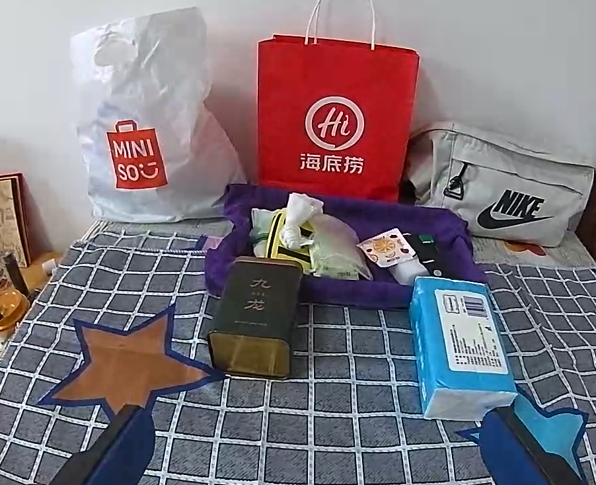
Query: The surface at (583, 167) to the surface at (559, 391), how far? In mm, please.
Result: 438
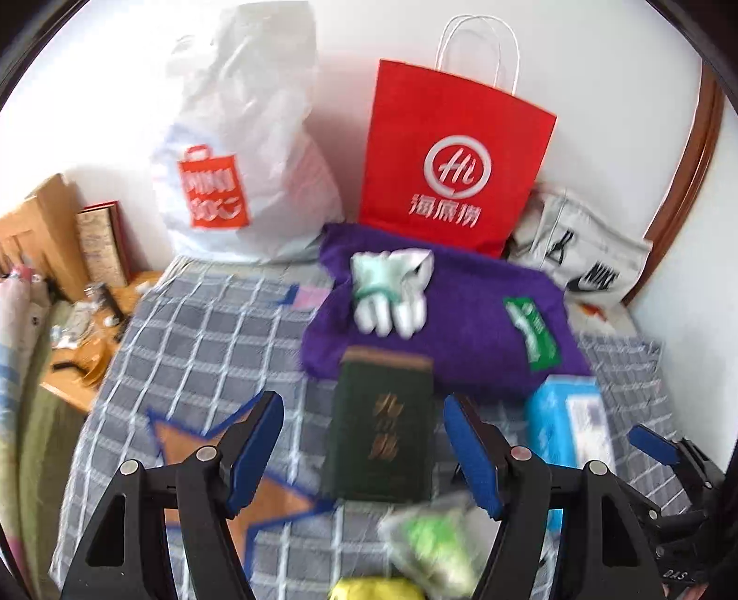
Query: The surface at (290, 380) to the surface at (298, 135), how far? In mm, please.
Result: 242
